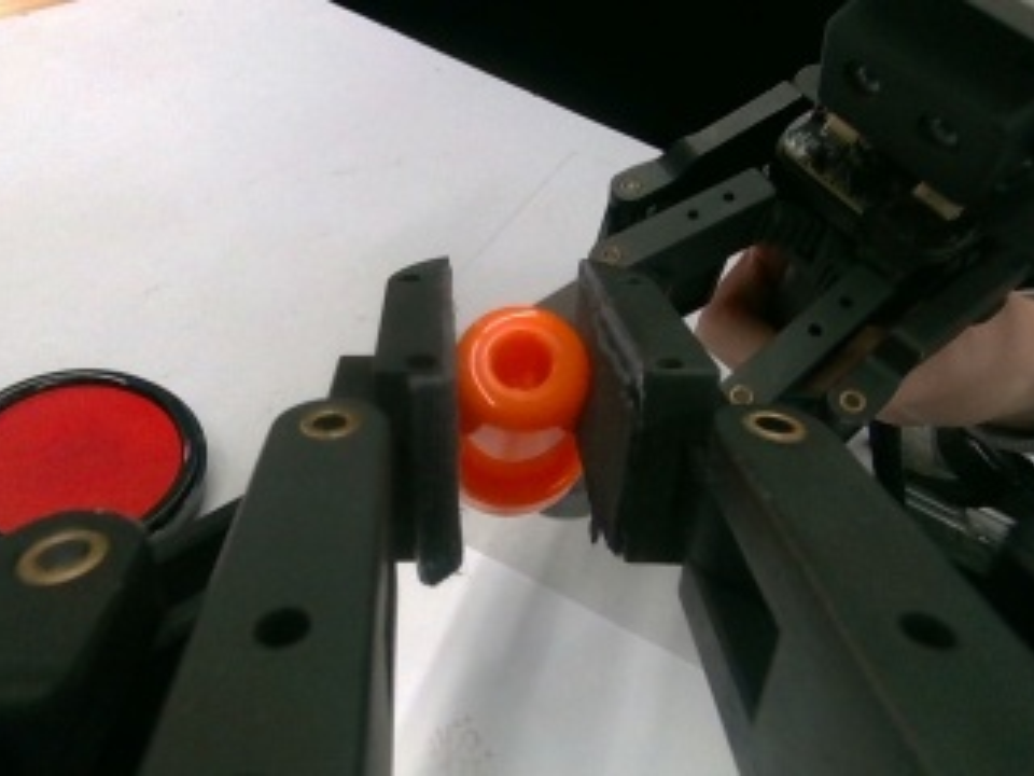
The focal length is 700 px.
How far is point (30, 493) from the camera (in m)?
0.186
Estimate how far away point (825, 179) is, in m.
0.158
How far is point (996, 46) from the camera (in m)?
0.129
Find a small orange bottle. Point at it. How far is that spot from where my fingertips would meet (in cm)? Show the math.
Where the fingertips would meet: at (496, 357), depth ≈ 10.8 cm
Small orange bottle: at (518, 350), depth ≈ 10.1 cm
Ahead = object depth − fingertip depth = 10.1 − 10.8 = -0.7 cm
Right of the fingertips ≈ 0.3 cm
Down from the fingertips ≈ -0.1 cm
Straight-line distance = √(ahead² + right² + down²) = √((-0.7)² + 0.3² + (-0.1)²) = 0.8 cm
